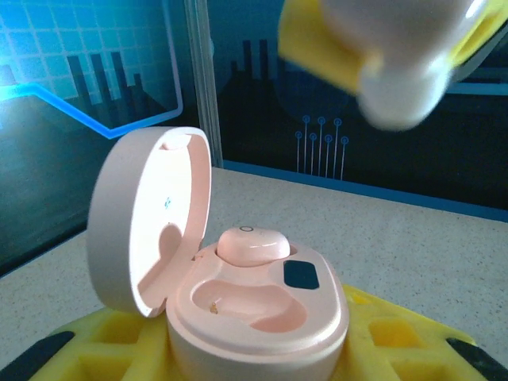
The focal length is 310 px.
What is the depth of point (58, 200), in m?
0.55
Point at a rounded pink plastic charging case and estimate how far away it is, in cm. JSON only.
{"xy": [321, 313], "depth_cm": 6.0}
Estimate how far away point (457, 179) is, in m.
0.59
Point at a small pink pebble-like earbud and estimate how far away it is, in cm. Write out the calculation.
Location: (252, 245)
Edge pixels: (217, 246), (289, 246)
Apparent size = 289 - 217 = 72 px
True size ≈ 2.0 cm
Depth = focal length * true size / apparent size = 310 * 2.0 / 72 = 8.6 cm
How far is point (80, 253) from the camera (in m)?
0.51
